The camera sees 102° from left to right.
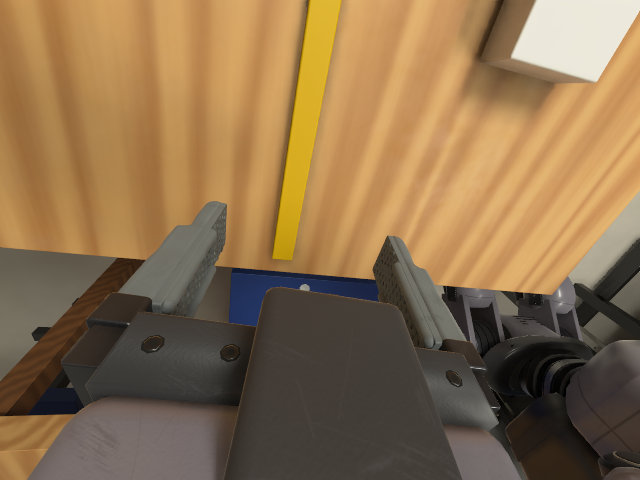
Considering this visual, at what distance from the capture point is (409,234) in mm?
319

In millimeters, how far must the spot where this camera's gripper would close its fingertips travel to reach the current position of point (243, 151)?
136

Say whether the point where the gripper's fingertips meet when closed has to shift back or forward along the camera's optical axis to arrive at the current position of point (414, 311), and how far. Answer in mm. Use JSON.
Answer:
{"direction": "back", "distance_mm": 50}

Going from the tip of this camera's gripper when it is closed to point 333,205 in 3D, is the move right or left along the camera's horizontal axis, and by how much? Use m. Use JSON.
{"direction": "right", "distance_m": 0.023}

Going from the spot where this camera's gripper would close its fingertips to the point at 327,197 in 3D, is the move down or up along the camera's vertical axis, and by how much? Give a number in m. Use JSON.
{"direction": "up", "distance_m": 0.046}

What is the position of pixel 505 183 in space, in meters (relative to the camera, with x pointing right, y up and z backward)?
(0.216, 0.066, -0.300)

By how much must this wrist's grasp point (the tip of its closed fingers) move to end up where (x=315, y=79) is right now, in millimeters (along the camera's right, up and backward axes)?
(5, 133, -56)

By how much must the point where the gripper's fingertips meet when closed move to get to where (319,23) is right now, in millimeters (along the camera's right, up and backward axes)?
(8, 164, -38)

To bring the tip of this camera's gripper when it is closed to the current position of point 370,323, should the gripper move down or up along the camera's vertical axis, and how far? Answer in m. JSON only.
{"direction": "down", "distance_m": 0.018}

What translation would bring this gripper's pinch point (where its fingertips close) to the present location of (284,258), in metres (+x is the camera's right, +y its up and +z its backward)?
(-0.033, -0.022, -0.142)

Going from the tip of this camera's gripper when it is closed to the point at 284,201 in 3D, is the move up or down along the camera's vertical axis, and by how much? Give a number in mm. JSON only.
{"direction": "up", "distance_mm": 39}

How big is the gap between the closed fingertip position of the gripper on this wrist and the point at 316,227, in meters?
0.139

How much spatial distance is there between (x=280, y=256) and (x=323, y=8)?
0.224 metres

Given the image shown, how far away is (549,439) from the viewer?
1.751ft

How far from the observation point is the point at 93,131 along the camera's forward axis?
22.1cm

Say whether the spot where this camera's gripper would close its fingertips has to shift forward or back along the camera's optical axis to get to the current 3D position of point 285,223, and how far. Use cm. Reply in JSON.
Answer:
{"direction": "forward", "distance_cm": 12.0}

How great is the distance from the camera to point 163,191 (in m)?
0.254

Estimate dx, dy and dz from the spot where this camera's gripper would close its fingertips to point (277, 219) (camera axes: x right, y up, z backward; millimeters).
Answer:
(-37, 21, -117)

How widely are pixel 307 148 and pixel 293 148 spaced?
0.013 m
